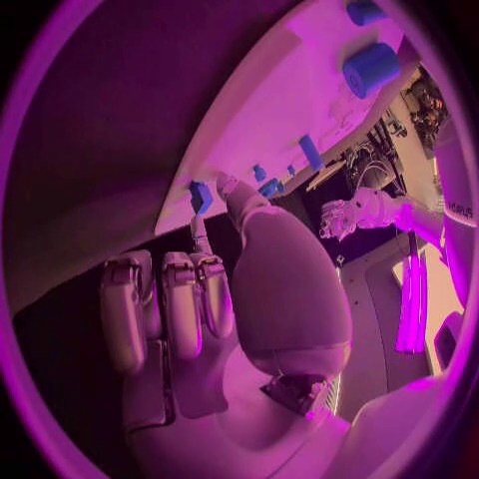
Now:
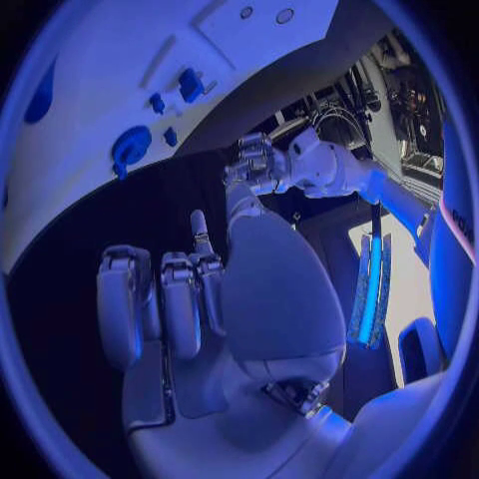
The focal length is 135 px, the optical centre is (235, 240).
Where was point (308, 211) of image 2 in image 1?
[352, 253]
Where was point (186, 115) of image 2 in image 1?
[290, 175]
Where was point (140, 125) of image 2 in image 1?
[276, 178]
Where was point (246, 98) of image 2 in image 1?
hidden
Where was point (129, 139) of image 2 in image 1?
[273, 185]
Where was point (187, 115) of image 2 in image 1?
[290, 175]
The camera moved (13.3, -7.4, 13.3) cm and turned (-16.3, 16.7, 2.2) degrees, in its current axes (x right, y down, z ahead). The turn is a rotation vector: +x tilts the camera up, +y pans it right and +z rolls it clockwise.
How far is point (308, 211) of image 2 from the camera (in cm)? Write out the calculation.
Match in image 1: (352, 253)
Lens distortion: too large to triangulate
Depth by eye ≈ 248.0 cm
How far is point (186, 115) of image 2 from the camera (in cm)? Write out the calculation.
Match in image 1: (290, 175)
Lens distortion: too large to triangulate
Depth by eye ≈ 18.5 cm
